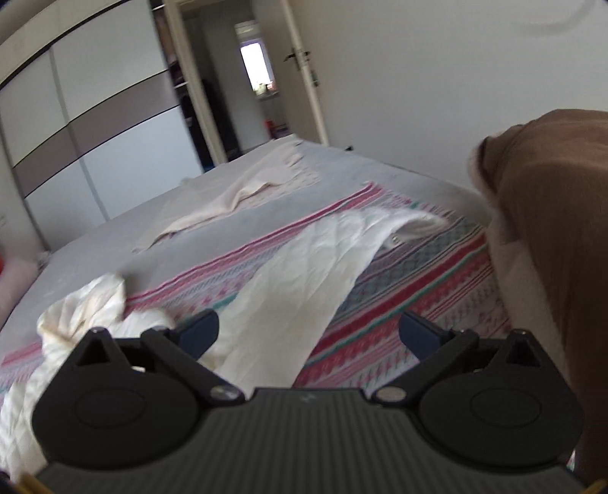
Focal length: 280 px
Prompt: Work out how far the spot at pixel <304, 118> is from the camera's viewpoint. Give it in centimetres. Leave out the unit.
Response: 208.9

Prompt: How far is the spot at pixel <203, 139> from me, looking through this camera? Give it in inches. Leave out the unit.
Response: 74.3

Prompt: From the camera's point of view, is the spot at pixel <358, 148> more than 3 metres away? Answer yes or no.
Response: no

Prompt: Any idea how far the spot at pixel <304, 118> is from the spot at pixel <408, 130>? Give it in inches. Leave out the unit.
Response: 42.4

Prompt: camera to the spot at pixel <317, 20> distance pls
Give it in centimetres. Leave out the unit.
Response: 134.5

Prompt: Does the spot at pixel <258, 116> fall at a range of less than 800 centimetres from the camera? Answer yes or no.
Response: yes

